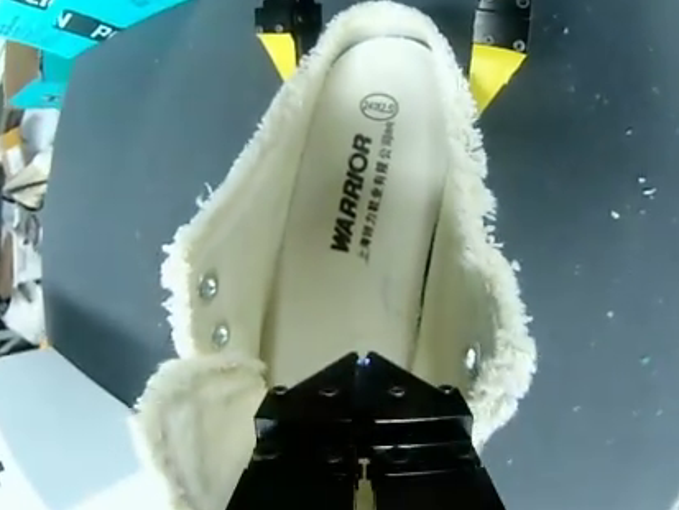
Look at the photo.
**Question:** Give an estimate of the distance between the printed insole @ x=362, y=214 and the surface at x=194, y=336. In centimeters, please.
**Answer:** 8.2 centimeters

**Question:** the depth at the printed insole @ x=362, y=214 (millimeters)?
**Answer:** 142 millimeters

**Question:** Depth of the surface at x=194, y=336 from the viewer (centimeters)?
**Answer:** 9.4 centimeters

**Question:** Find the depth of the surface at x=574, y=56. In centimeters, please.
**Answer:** 12.7 centimeters

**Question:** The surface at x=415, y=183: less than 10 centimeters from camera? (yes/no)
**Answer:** no

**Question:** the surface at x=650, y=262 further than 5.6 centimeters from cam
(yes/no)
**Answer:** yes

